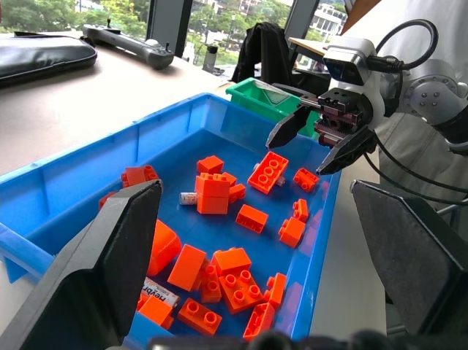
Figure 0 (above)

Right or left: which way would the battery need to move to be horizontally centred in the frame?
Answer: Right.
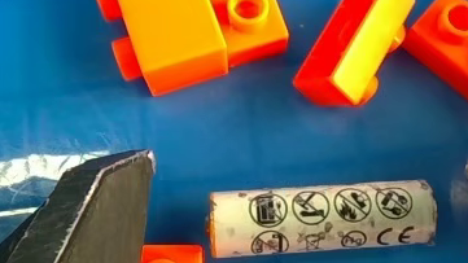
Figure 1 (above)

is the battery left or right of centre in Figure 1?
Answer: Right.
